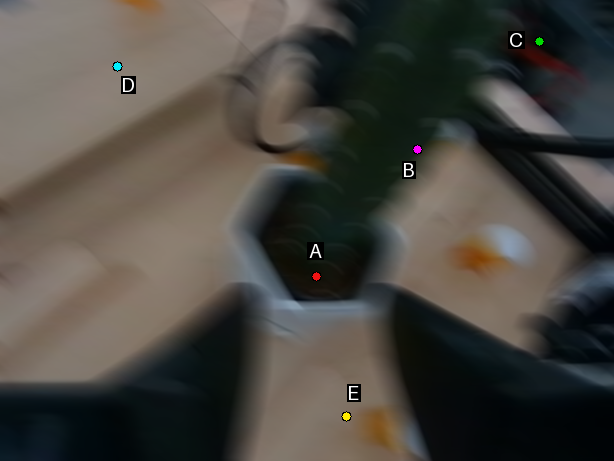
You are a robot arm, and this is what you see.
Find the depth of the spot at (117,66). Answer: approximately 45.3 centimeters
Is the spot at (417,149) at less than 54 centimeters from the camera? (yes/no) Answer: yes
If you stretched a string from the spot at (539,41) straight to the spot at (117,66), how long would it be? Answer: approximately 207.2 centimeters
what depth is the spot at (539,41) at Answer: approximately 194.0 centimeters
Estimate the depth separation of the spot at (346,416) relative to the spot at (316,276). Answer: approximately 10.1 centimeters
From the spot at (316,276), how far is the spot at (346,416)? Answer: approximately 19.3 centimeters
